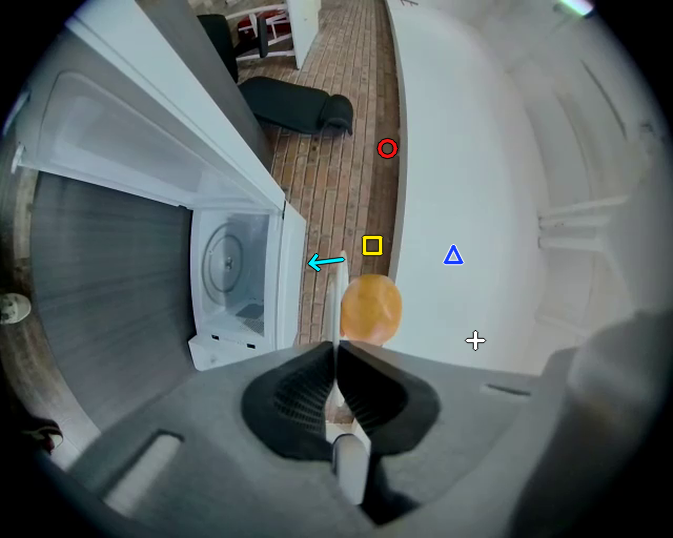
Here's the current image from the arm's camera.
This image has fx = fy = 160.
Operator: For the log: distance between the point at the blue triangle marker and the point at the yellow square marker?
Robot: That's roughly 17.2 in.
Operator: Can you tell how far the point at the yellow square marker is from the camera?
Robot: Roughly 32.3 in.
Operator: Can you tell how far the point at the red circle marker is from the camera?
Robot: Close to 30.1 in.
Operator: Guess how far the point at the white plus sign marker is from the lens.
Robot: Close to 31.3 in.
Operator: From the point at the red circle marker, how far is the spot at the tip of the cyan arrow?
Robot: My estimate is 31.0 in.
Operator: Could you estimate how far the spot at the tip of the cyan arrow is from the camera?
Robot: Roughly 32.1 in.
